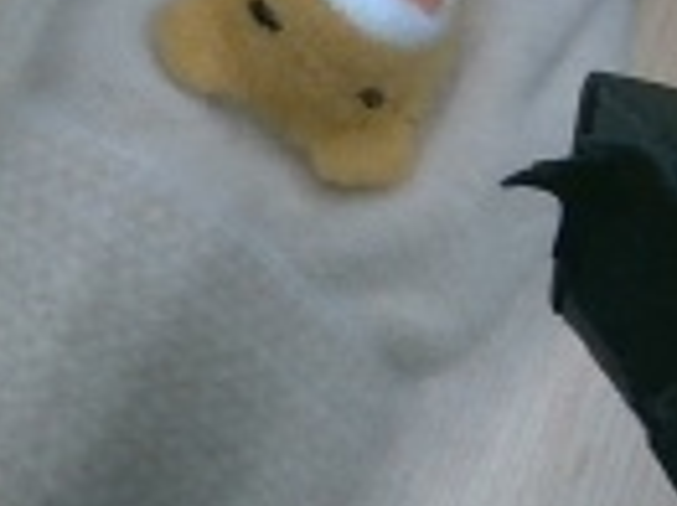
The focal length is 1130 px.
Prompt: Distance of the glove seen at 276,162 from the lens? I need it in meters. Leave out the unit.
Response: 0.157

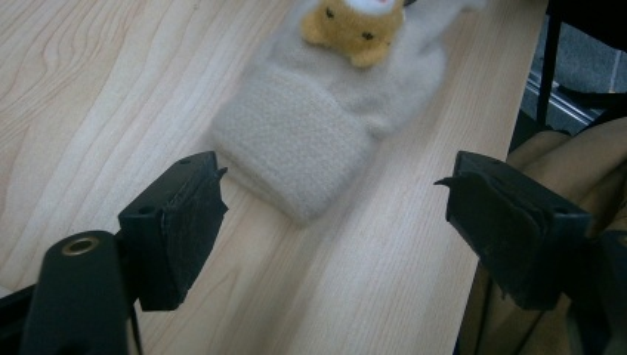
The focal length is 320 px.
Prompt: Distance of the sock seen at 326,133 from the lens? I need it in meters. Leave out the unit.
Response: 0.168

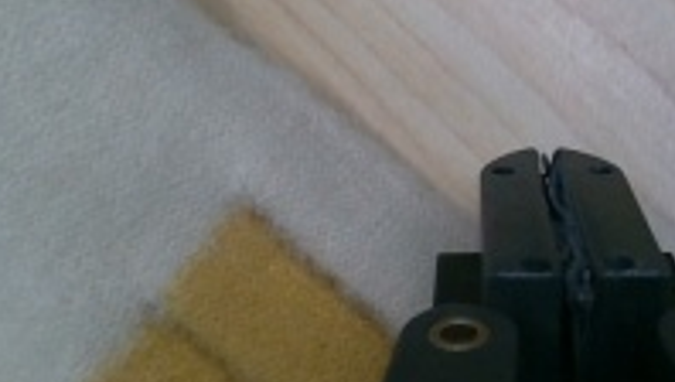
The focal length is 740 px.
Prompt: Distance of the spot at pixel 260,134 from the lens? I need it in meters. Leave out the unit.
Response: 0.118

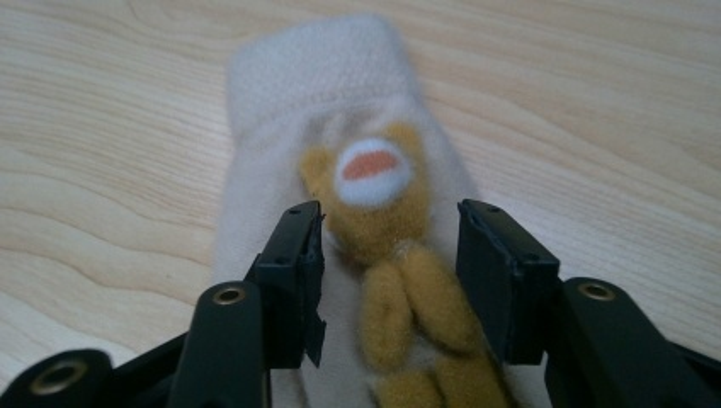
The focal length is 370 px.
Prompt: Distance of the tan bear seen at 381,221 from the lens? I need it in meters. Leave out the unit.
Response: 0.104

